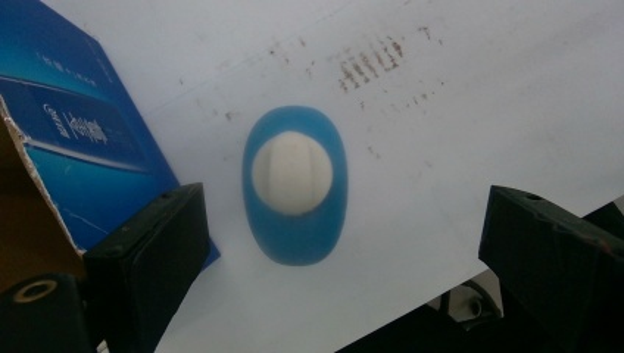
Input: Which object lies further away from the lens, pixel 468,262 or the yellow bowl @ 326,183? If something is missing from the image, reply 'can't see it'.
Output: can't see it
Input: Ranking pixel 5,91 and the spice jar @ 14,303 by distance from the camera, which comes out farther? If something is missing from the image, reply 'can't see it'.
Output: can't see it
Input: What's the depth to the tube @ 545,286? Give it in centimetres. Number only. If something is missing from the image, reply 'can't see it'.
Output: can't see it
Input: Distance, the white cap @ 292,174 to pixel 192,161? Give it in centimetres. Number only. If something is missing from the image, reply 'can't see it'.
Output: 22.4
